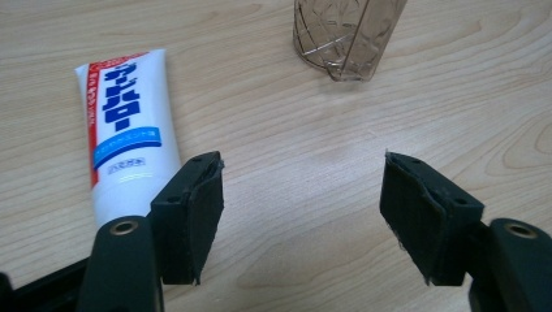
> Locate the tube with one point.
<126, 130>
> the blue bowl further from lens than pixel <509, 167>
The camera can't see the blue bowl from here.
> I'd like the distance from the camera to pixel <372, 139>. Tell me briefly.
Maybe 18.2 centimeters.
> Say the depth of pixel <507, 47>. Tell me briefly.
Roughly 24.2 centimeters.
